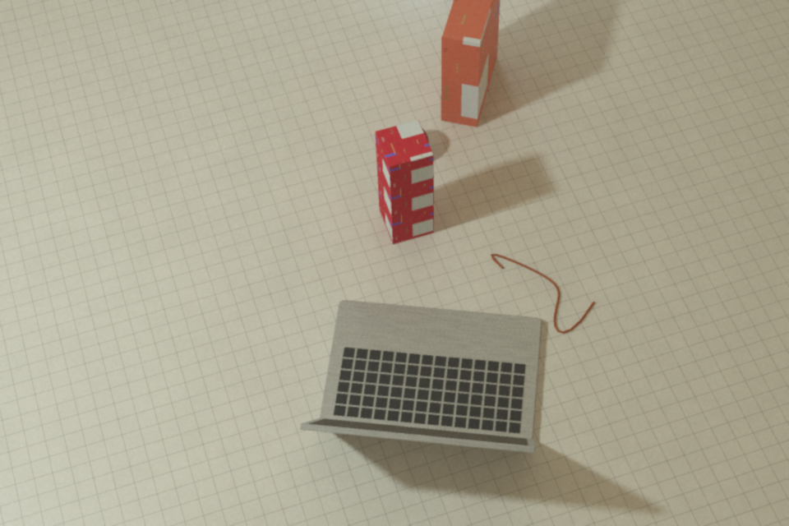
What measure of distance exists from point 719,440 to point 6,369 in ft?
3.363

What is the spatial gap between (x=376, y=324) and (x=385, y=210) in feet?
0.606

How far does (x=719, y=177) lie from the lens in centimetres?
228.3

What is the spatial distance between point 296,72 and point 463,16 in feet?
1.132

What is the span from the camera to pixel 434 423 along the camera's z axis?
2.044m

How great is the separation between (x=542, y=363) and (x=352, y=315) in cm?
28.8

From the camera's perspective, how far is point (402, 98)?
2.387m

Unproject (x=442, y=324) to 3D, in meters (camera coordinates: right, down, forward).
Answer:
(0.070, 0.090, 2.134)

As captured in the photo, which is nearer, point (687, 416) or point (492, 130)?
point (687, 416)

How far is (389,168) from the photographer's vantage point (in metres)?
2.068

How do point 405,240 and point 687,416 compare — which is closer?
point 687,416

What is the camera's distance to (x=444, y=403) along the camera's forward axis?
2062 mm

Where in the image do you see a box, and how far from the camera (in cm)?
(468, 58), 221.8 cm

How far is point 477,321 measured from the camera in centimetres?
213.5

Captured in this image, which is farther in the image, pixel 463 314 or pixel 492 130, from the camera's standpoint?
pixel 492 130

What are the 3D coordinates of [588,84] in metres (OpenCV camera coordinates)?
(0.318, -0.293, 2.394)

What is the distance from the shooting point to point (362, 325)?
84.11 inches

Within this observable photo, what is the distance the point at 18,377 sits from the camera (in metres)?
2.115
